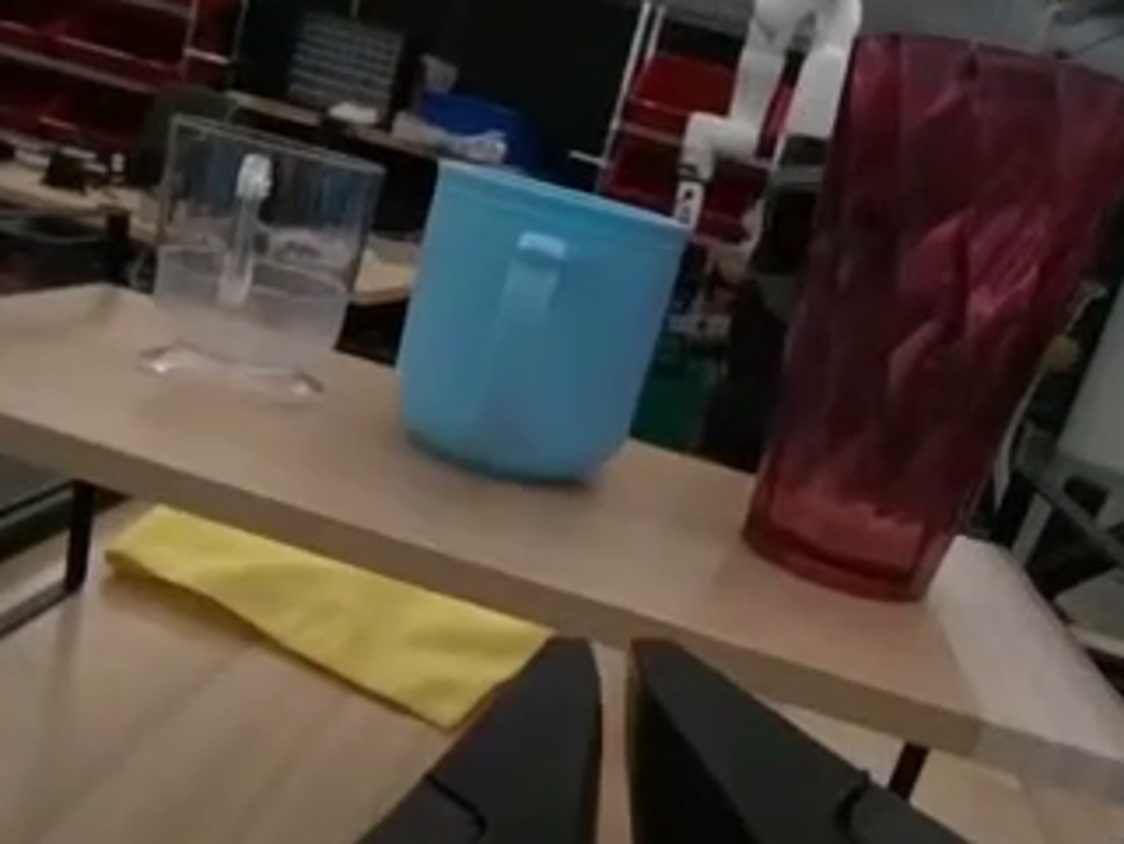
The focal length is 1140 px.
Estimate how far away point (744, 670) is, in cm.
28.6
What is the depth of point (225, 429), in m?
0.345
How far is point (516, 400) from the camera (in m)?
0.358
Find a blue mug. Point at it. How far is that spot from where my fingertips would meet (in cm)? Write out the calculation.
Where the fingertips would meet: pixel (632, 703), depth ≈ 11.0 cm
Blue mug: pixel (544, 264), depth ≈ 33.8 cm
Forward = object depth - fingertip depth = 33.8 - 11.0 = 22.8 cm
Right of the fingertips ≈ -0.5 cm
Down from the fingertips ≈ -9.1 cm
Total distance = √(forward² + right² + down²) = √(22.8² + (-0.5)² + (-9.1)²) = 24.6 cm
